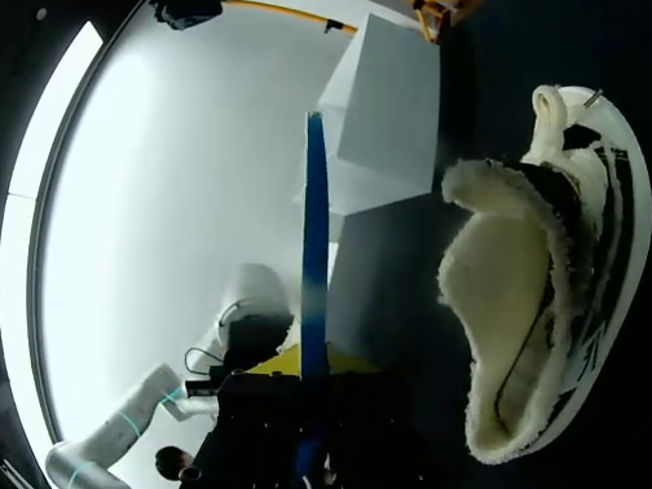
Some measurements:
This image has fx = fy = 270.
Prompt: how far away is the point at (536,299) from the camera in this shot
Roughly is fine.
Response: That's 14 centimetres.

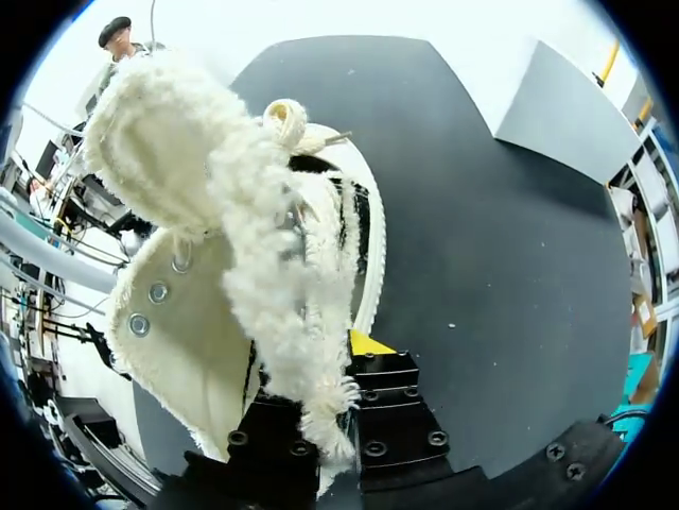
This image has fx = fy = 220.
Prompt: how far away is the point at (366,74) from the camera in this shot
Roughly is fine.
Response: That's 23 centimetres.

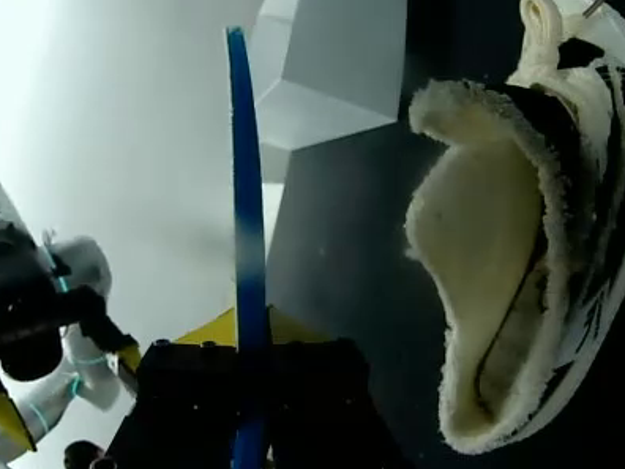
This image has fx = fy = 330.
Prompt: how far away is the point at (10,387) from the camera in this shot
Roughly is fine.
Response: That's 102 centimetres.

